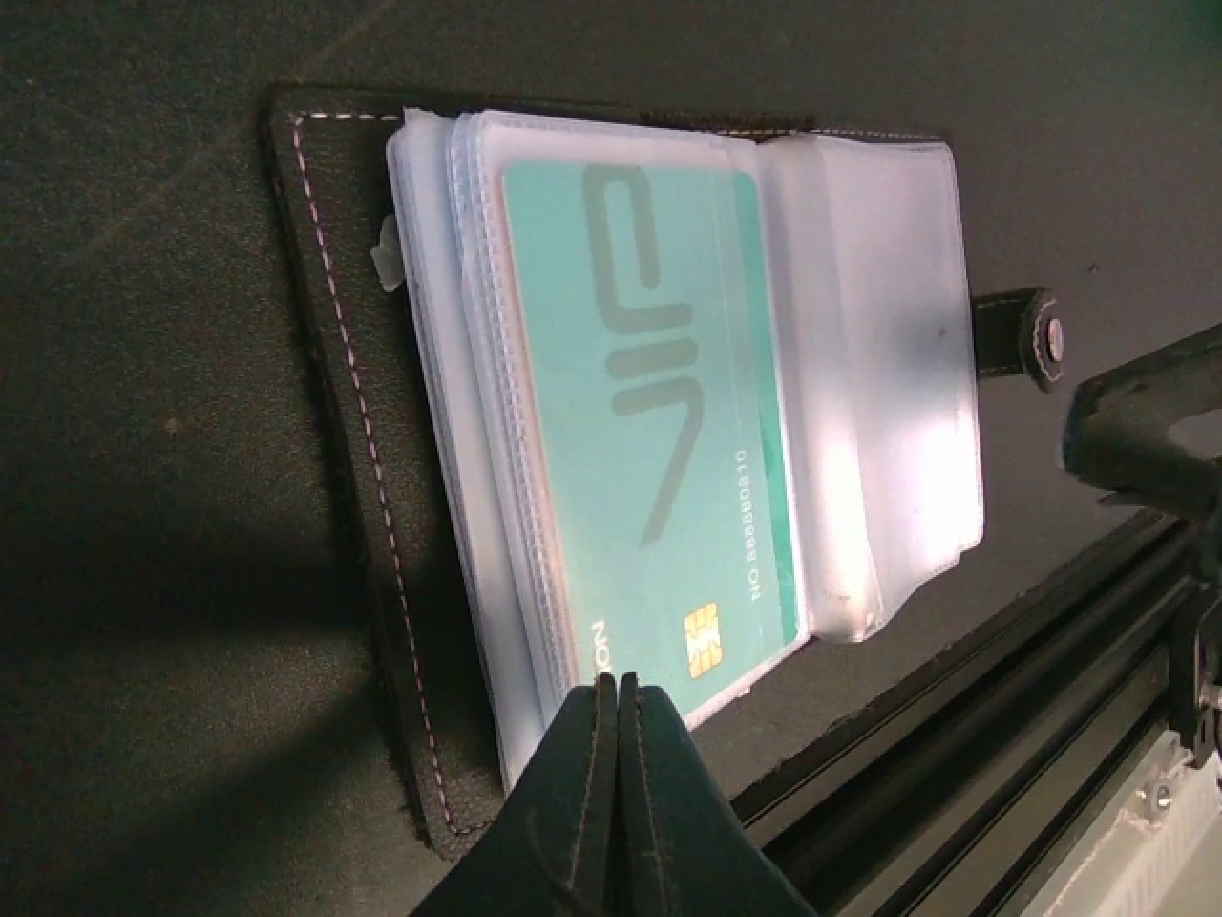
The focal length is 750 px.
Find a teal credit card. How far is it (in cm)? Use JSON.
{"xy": [638, 262], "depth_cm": 10.9}
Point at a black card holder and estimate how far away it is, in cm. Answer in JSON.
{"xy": [329, 134], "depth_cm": 9.1}
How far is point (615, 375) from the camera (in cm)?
10.7
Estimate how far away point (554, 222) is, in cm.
9.8
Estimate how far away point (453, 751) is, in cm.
10.5
